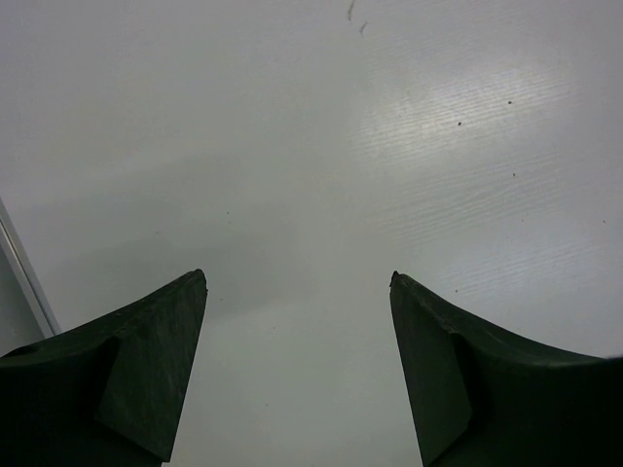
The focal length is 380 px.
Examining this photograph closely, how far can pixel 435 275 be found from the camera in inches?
14.33

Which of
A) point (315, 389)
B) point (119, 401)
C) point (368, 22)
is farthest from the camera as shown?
point (315, 389)

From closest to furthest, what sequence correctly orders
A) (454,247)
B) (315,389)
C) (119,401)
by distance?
(119,401), (454,247), (315,389)

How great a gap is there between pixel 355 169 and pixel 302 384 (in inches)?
8.72

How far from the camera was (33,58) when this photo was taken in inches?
12.50

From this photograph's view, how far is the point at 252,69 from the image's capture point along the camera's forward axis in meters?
0.322

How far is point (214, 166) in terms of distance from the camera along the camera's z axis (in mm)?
337

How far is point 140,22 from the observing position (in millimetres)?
313

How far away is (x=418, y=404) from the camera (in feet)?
0.370

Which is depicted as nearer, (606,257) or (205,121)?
(205,121)

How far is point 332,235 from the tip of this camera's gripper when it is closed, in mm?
208

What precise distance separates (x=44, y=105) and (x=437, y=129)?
0.342 meters

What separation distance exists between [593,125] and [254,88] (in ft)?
0.988

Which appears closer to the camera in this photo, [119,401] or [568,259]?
[119,401]

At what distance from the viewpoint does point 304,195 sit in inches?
13.63

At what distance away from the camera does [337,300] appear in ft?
1.208

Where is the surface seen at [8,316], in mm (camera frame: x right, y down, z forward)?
(-310, 84, 382)

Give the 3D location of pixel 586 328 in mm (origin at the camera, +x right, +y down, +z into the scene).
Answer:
(271, 94, 377)

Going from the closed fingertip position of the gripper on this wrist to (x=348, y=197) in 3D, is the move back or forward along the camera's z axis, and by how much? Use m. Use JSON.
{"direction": "forward", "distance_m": 0.198}

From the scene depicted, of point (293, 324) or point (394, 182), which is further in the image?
point (293, 324)

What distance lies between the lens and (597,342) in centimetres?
38.0

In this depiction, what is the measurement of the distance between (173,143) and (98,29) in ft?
0.355

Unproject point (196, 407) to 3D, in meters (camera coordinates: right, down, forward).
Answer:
(-0.123, 0.179, 0.392)

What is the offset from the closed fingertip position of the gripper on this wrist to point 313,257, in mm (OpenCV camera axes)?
(6, 3, 210)

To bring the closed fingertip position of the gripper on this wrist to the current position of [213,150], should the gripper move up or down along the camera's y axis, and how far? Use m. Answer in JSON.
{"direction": "up", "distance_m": 0.092}

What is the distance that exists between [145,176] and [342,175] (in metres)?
0.175
